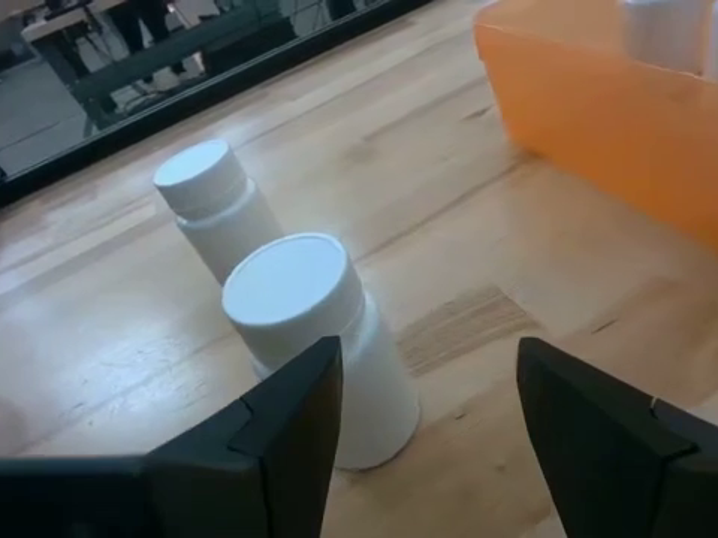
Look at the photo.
From the viewpoint of this photo, the point at (322, 203) is 29.5cm away.
The z-distance from the camera to the point at (679, 196) is 17.6cm.
The estimated depth of the point at (445, 325) from the camera is 19.5cm.
A string stretched from the point at (379, 416) to the point at (319, 220) would measure 15.6cm.
Between the point at (319, 220) and the point at (697, 289), the more distant from the lens is the point at (319, 220).
Relative to the point at (379, 416), the point at (462, 339) is further back by 3.9cm.
